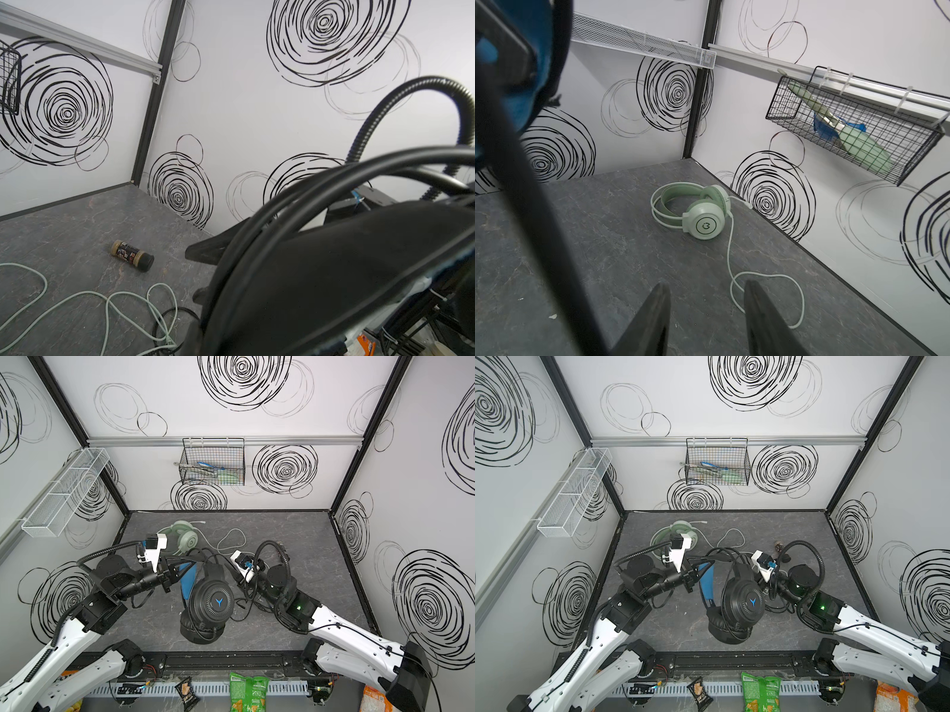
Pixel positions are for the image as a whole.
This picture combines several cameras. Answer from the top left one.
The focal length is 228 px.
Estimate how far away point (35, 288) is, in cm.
45.0
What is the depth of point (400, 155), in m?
0.071
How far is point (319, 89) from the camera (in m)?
0.629
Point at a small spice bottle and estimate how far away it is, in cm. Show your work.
Position in the image: (132, 255)
Endpoints: (111, 246), (151, 265)
Apparent size = √((151 − 111)² + (265 − 246)²) = 44 px
Real size ≈ 11.0 cm
Depth = focal length × real size / apparent size = 228 × 11.0 / 44 = 57.0 cm
